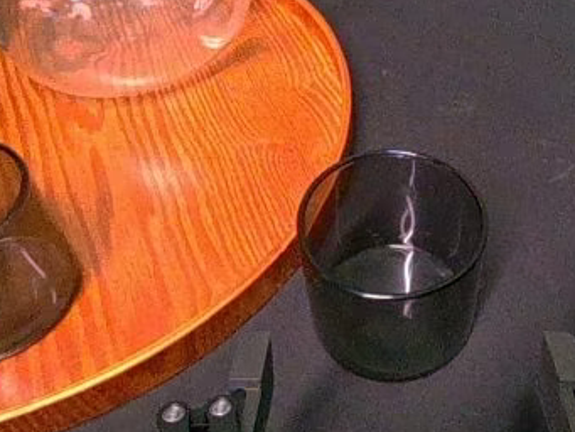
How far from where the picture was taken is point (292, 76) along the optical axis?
1.210 ft

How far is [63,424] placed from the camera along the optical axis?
0.252m

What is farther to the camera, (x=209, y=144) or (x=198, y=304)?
(x=209, y=144)

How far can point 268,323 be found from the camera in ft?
0.894

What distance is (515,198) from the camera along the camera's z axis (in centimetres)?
29.4

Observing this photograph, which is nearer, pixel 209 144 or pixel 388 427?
pixel 388 427

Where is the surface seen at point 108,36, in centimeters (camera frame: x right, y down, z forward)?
(-8.8, -8.9, 33.7)

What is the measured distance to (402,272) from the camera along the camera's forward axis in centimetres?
27.8

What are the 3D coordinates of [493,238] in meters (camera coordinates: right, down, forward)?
(0.089, 0.010, 0.282)

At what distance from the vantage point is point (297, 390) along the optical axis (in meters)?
0.252

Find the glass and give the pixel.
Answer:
(395,264)

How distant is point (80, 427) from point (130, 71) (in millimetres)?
175

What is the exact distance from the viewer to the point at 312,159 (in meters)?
0.325

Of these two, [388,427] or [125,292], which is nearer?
[388,427]

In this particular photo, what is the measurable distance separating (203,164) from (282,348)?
0.110m

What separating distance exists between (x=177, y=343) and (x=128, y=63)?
16.0 cm

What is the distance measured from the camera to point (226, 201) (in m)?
0.315

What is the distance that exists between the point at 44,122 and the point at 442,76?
21.6cm
